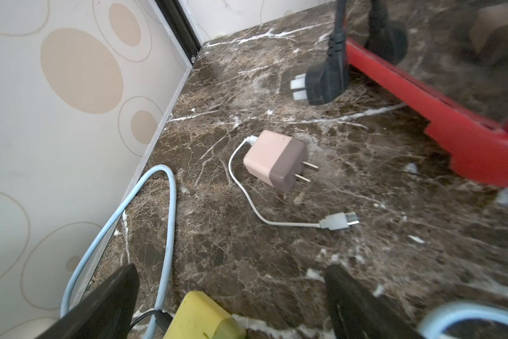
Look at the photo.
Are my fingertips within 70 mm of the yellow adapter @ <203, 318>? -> Yep.
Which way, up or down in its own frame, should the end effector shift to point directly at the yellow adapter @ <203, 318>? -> Down.
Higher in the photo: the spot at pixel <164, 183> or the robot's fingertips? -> The spot at pixel <164, 183>.
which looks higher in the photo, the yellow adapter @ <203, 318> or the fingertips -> The fingertips.
